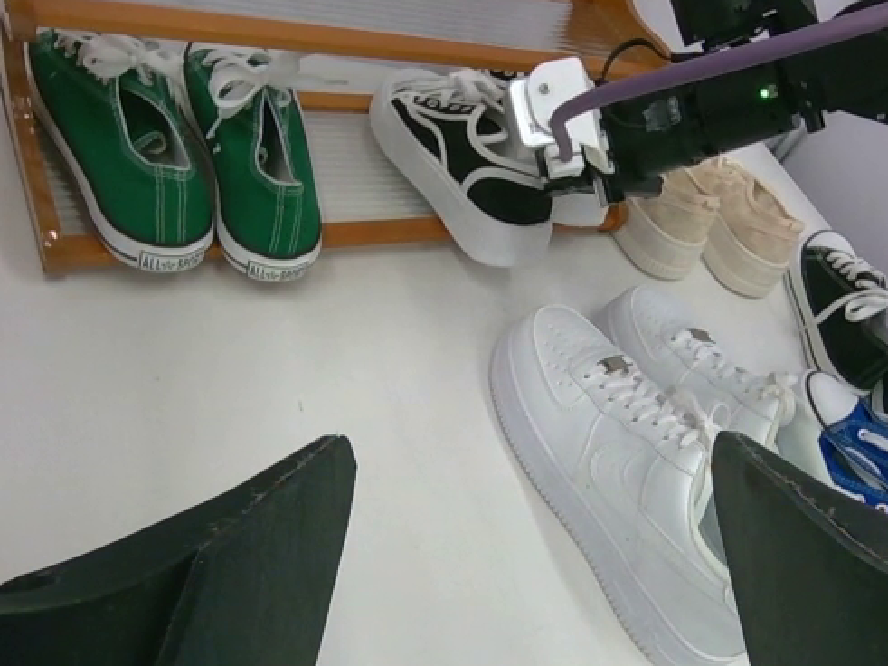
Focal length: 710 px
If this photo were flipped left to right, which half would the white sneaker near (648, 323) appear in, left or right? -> Left.
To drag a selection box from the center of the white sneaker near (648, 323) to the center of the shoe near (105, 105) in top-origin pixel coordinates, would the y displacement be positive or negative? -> Negative.
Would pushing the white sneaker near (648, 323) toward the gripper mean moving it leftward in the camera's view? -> Yes.
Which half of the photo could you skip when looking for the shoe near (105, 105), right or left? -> Right.
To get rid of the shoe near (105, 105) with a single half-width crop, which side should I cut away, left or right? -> Left.
